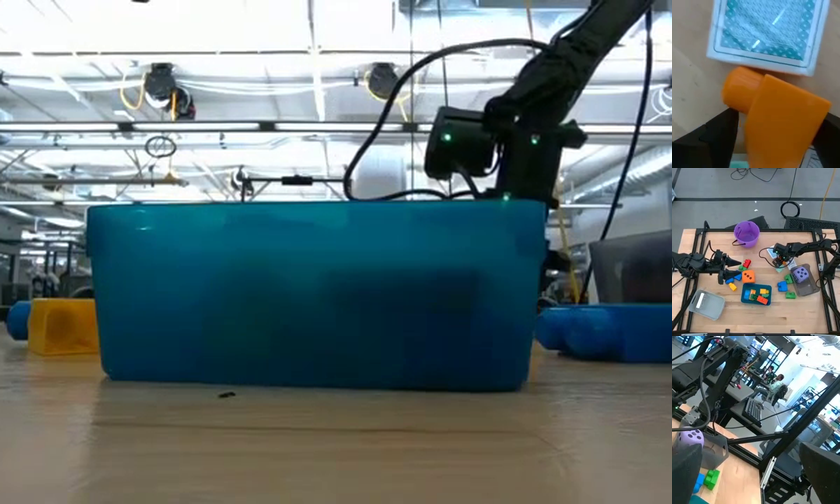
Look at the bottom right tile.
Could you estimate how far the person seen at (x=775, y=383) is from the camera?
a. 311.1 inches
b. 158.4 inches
b. 158.4 inches
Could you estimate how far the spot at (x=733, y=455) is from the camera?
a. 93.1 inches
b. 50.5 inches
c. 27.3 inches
c. 27.3 inches
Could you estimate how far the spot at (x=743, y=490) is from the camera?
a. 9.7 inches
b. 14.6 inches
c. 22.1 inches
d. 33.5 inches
c. 22.1 inches
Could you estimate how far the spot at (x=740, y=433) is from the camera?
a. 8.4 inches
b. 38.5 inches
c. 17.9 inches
b. 38.5 inches
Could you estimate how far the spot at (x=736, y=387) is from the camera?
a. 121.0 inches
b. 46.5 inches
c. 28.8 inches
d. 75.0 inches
b. 46.5 inches
